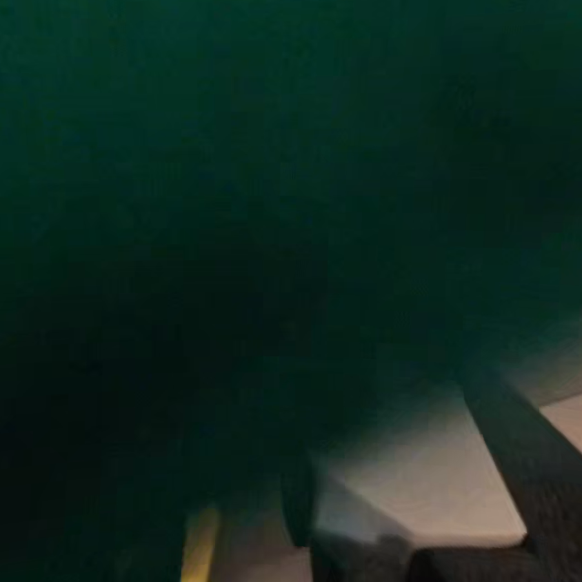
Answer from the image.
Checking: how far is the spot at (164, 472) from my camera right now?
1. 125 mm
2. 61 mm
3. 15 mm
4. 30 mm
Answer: 2
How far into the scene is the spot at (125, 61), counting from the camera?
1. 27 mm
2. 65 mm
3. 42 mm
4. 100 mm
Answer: 3
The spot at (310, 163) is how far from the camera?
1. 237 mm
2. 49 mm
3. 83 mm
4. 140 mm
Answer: 2
